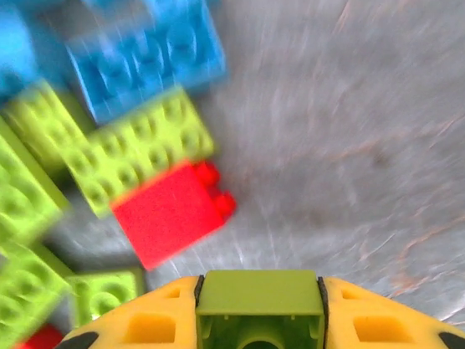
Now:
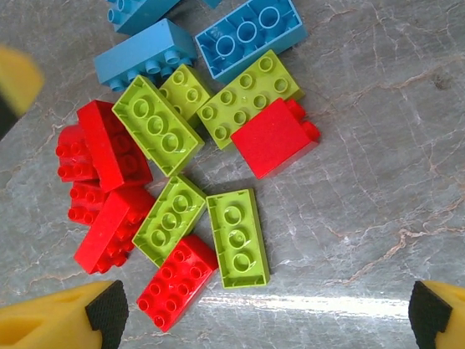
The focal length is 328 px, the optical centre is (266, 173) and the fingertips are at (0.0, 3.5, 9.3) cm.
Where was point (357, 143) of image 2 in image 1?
[280, 220]
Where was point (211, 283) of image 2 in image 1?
out of view
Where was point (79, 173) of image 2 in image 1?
out of view
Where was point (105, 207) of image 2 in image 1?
out of view
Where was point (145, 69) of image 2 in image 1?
out of view
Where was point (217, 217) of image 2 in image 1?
[83, 306]
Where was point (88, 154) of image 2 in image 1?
out of view
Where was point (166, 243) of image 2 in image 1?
[2, 342]
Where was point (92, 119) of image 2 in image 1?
out of view
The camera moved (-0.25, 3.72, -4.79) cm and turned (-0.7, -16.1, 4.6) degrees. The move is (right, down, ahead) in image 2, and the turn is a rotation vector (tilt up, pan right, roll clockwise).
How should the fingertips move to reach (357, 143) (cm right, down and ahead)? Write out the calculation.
Match in image 1: (280, 220)
Lens distortion: small
With the camera's turn undone = (280, 220) rotated by (0.7, 16.1, -4.6) degrees = (380, 213)
Shift in y = 213 - 143 = 70 px
Pixels from centre = 213 - 173 = 40 px
Depth = (focal length * move down - pixels from centre * move ahead) / shift = (328 * 3.72 - 40 * (-4.79)) / 70 = (1220.16 - (-191.6)) / 70 = 1411.76 / 70 = 20.2 cm
Right of the camera = (x - centre x) * depth / focal length = (357 - 266) * 20.2 / 328 = 5.6 cm
Down from the camera = (y - centre y) * depth / focal length = (143 - 173) * 20.2 / 328 = -1.8 cm
From the fingertips = (right, down, depth) - fingertips = (5.6, -1.8, 20.2) - (0.0, 3.5, 9.3) = (5.6, -5.3, 10.9) cm
Would the fingertips close on that exact spot? no
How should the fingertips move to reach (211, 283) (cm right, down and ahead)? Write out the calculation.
Match in image 1: out of view, so can't triangulate
Depth by eye ≈ 23.9 cm
Right of the camera = (x - centre x) * depth / focal length = (211 - 266) * 23.9 / 328 = -4.0 cm
Down from the camera = (y - centre y) * depth / focal length = (283 - 173) * 23.9 / 328 = 8.0 cm
From the fingertips = (right, down, depth) - fingertips = (-4.0, 8.0, 23.9) - (0.0, 3.5, 9.3) = (-4.0, 4.5, 14.6) cm
Would the fingertips close on that exact spot? no
